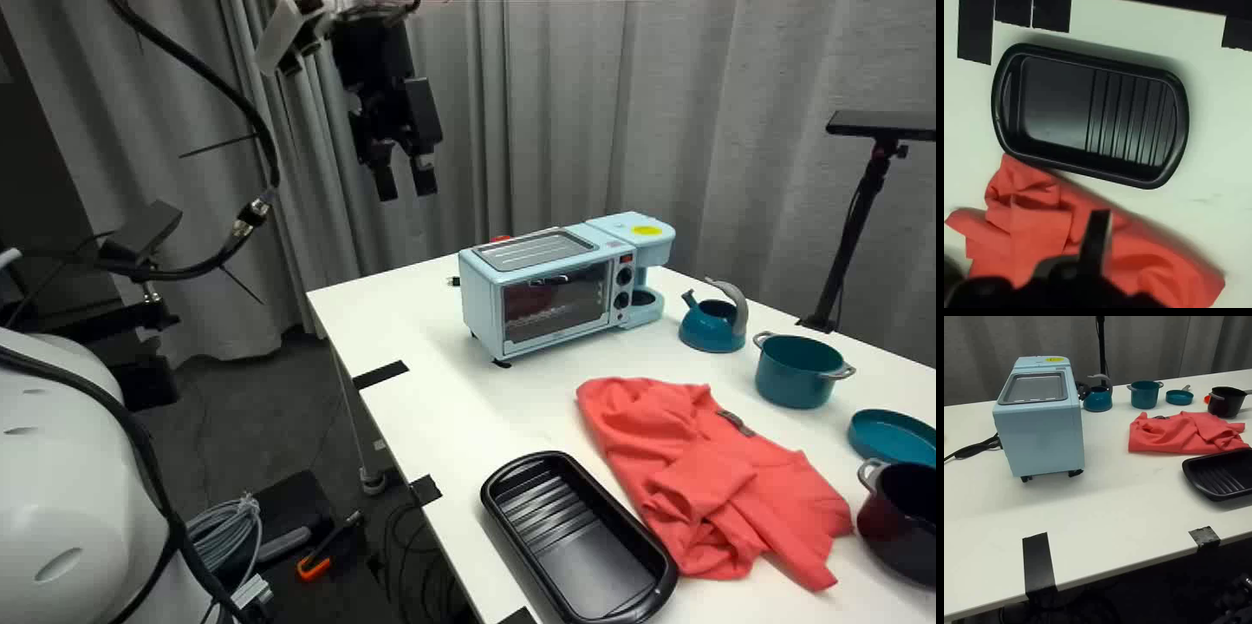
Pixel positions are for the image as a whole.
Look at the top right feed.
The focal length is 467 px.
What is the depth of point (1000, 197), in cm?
66.9
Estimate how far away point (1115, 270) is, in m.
0.63
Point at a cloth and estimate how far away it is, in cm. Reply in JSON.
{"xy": [1142, 249], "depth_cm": 62.4}
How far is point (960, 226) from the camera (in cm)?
69.0
